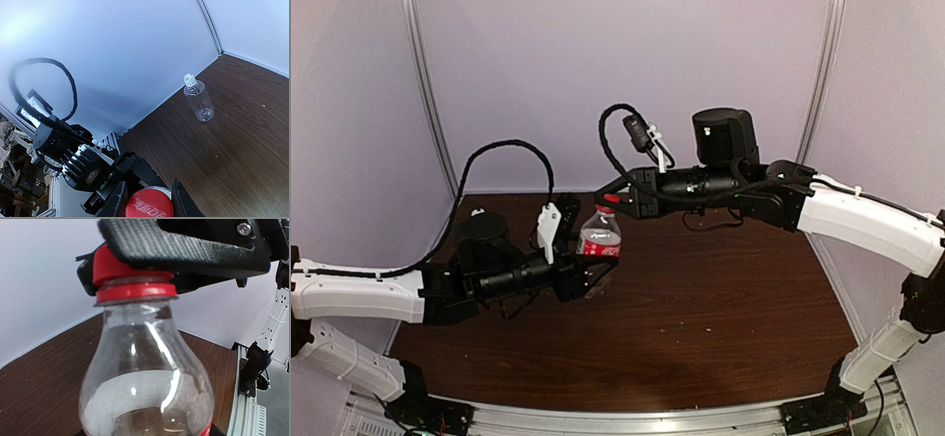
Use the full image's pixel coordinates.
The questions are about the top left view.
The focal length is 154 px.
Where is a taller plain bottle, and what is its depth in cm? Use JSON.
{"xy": [199, 103], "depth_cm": 45.2}
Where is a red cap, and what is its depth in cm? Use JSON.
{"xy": [149, 206], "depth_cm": 7.4}
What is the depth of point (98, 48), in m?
0.549
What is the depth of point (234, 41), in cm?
60.0
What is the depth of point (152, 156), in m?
0.536
